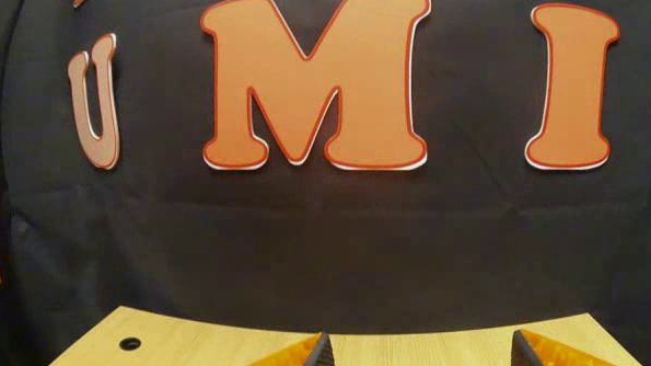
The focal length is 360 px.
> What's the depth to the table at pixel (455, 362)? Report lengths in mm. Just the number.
484
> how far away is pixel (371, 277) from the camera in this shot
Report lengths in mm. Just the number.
574
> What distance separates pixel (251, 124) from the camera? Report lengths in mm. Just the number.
527
